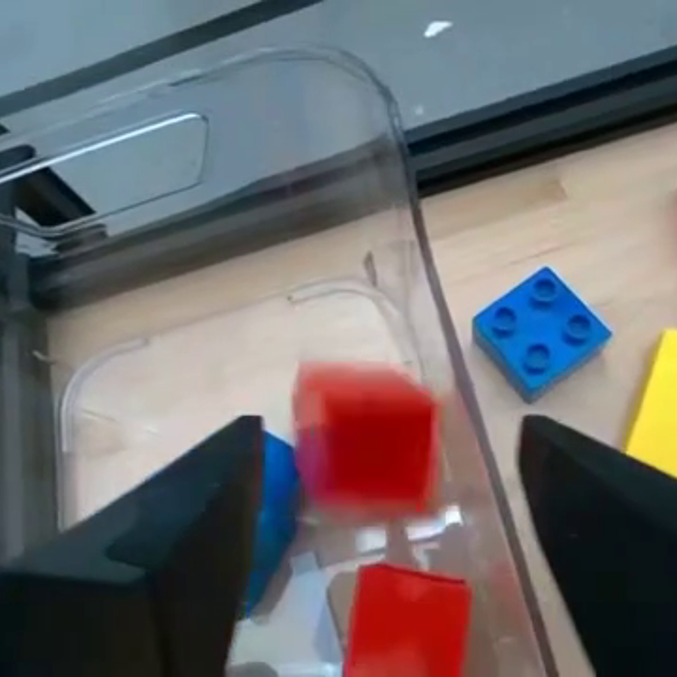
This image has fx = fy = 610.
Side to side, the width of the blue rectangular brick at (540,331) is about 3 centimeters.
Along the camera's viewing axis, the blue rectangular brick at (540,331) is 20 centimeters out.
